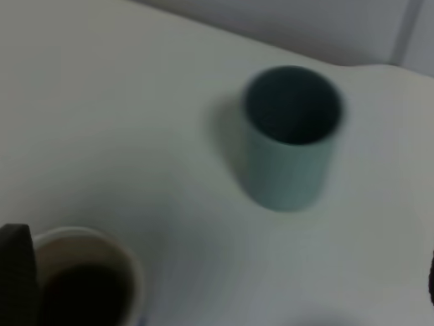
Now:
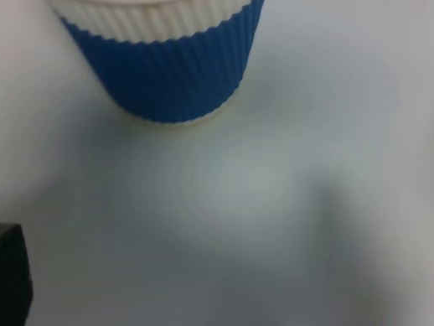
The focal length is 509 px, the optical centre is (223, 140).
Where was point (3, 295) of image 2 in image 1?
on the gripper
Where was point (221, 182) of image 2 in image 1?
out of view
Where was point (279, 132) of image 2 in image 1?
out of view
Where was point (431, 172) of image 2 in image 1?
out of view
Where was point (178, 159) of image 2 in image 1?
out of view
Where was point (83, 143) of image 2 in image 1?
out of view
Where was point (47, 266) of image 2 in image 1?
out of view
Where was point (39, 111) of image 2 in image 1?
out of view
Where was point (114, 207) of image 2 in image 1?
out of view
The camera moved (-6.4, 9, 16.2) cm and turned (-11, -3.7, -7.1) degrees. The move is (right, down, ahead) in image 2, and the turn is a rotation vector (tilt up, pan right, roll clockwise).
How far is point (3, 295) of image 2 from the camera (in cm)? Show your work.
Same point in image 1: it moves with the camera, so can't triangulate
Depth by eye ≈ 11.1 cm
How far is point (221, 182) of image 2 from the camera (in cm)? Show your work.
Same point in image 1: out of view, so can't triangulate
Depth by eye ≈ 18.0 cm
